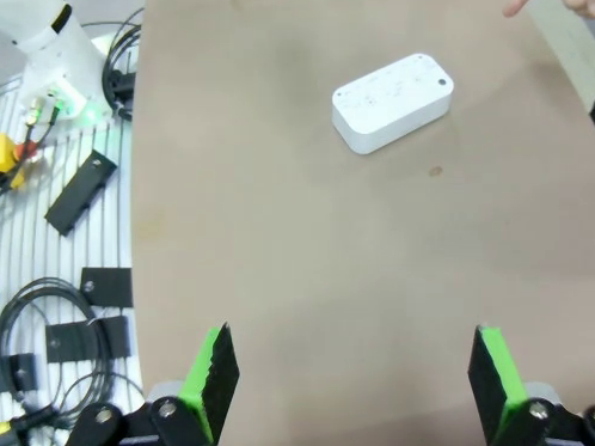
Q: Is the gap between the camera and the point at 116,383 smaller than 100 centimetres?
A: yes
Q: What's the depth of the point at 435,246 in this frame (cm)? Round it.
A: About 43 centimetres.
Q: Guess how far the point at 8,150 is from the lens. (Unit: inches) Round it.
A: About 26 inches.
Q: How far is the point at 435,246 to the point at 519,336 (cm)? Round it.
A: It comes to 13 centimetres.
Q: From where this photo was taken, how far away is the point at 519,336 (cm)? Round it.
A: 39 centimetres from the camera.
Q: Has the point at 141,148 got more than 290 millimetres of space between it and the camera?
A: yes
